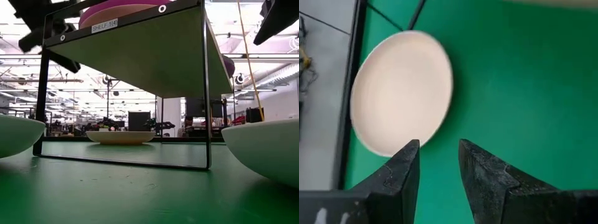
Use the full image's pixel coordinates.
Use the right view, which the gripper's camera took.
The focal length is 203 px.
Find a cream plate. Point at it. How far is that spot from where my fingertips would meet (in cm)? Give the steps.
Where the fingertips would meet: at (443, 149), depth ~ 11.0 cm
Cream plate: at (401, 93), depth ~ 33.7 cm
Ahead = object depth - fingertip depth = 33.7 - 11.0 = 22.7 cm
Right of the fingertips ~ -4.9 cm
Down from the fingertips ~ -5.3 cm
Distance = sqrt(ahead**2 + right**2 + down**2) = sqrt(22.7**2 + (-4.9)**2 + (-5.3)**2) = 23.8 cm
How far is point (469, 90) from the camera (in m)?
0.280
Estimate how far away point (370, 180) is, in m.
0.063
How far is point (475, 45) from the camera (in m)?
0.286
